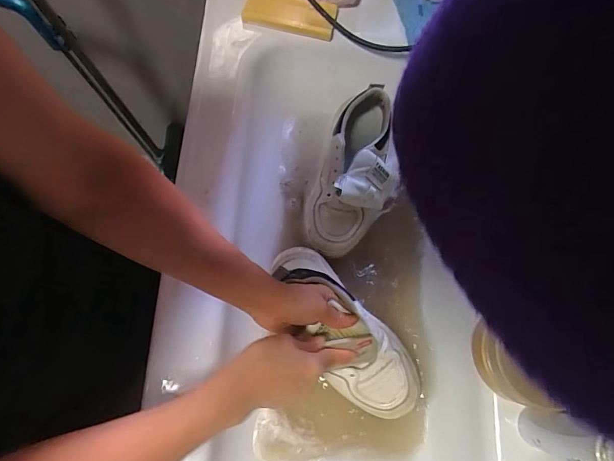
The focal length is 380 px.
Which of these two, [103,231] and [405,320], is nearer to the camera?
[103,231]

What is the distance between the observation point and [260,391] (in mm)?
344

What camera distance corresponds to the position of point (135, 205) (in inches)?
11.60

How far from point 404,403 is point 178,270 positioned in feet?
1.032

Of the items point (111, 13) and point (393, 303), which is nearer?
point (393, 303)

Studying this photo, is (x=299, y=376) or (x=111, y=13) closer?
(x=299, y=376)

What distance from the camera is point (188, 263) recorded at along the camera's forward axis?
1.153 ft

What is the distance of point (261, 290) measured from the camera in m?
0.384

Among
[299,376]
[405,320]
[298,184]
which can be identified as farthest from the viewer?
[298,184]

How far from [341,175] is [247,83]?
0.286 m

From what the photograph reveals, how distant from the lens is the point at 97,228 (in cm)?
30.5

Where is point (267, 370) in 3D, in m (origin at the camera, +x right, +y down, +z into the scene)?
(-0.037, 0.128, 0.351)

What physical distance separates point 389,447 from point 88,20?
3.506 feet

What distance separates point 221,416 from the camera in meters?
0.322

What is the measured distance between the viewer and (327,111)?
679 mm

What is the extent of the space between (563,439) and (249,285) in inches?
12.78

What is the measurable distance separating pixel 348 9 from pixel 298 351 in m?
0.536

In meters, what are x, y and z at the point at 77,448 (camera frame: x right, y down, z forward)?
(-0.163, 0.154, 0.272)

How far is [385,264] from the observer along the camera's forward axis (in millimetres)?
563

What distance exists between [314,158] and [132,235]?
1.111ft

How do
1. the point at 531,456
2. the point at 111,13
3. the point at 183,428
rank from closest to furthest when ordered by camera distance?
the point at 183,428, the point at 531,456, the point at 111,13

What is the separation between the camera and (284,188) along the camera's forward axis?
0.601 m

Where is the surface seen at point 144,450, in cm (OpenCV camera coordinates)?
(-12.2, 16.4, 28.6)
